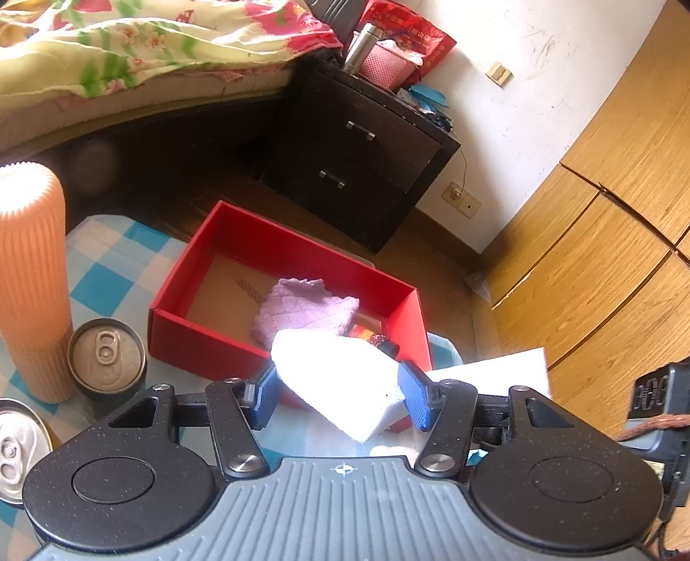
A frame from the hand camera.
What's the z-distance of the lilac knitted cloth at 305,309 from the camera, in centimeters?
38.5 centimeters

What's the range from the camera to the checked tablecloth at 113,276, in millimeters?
282 millimeters

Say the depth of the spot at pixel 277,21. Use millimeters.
740 millimeters

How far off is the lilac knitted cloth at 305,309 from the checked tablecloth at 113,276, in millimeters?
226 millimeters

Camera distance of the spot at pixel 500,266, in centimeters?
118.8 centimeters

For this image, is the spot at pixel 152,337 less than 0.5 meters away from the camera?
Yep

